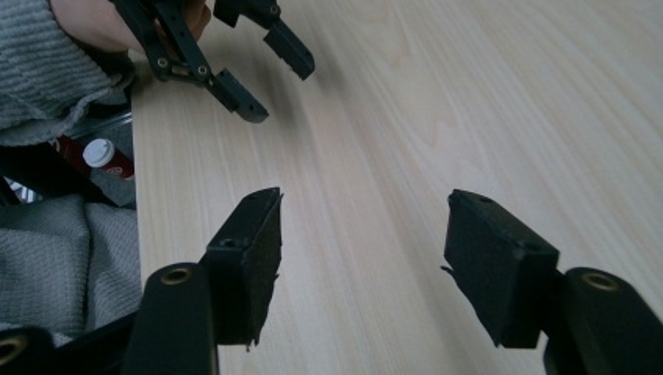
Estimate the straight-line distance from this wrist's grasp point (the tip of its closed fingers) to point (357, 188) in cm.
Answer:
13.5

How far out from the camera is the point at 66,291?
0.32m

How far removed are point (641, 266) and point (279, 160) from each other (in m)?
0.24

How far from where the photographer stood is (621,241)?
0.20m

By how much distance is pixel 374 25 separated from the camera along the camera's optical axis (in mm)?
306

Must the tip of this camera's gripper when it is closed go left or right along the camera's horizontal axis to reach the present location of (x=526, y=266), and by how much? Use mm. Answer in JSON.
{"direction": "right", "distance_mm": 31}

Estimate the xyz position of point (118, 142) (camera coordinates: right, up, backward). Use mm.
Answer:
(-725, 151, -1151)

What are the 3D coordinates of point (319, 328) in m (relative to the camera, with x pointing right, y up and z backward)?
(-0.007, -0.090, -0.214)

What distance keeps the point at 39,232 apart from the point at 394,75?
0.38m

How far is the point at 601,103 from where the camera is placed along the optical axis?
0.23 meters

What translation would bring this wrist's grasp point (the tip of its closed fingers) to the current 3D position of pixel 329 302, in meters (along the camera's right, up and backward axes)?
(-0.010, -0.068, -0.107)

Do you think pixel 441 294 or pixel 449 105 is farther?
pixel 449 105

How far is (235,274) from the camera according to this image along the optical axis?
7.0 cm

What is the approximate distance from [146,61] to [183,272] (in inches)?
14.17

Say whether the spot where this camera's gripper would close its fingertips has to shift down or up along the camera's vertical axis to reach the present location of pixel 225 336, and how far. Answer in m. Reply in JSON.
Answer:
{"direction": "down", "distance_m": 0.026}

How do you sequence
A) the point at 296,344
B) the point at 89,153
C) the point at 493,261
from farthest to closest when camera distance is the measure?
the point at 89,153, the point at 296,344, the point at 493,261

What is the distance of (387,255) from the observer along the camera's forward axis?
8.81 inches

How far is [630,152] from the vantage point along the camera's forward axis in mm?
217

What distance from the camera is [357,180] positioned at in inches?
9.82

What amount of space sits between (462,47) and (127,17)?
0.787 feet

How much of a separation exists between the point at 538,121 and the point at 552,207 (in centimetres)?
6.4

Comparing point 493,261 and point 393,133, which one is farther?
point 393,133

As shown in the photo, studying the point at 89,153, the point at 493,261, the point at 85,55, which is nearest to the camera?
the point at 493,261

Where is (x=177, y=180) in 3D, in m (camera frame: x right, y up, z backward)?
(-0.128, 0.006, -0.282)

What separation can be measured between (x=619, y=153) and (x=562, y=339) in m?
0.22

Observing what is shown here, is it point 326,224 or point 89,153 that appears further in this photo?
point 89,153

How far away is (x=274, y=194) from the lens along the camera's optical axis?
9.5cm
